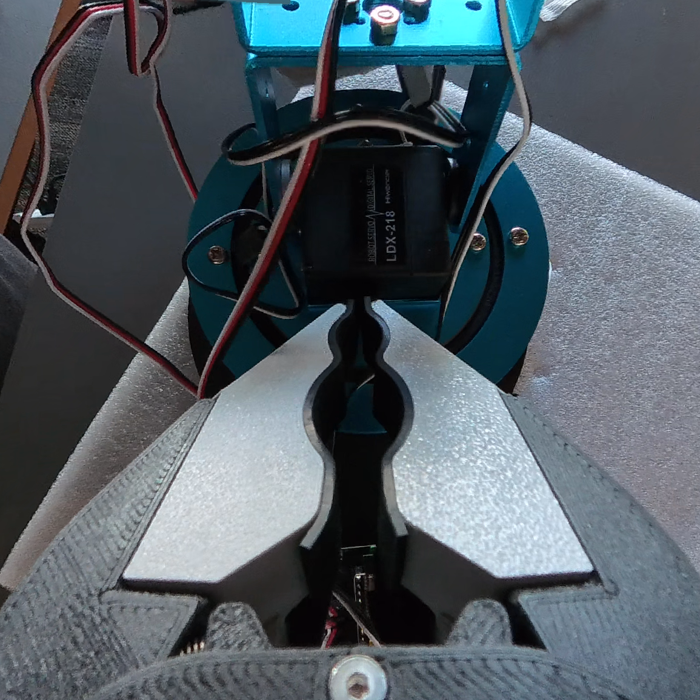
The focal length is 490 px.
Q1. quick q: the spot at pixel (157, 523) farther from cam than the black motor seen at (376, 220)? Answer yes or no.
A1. no

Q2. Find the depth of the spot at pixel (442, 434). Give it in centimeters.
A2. 8.7 centimeters

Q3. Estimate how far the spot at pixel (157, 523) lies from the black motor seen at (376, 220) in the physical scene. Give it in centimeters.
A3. 9.4 centimeters

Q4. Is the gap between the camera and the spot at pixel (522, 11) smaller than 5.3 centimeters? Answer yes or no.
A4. no

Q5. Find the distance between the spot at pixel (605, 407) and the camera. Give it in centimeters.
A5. 22.9 centimeters

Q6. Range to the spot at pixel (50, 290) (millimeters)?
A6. 240 millimeters

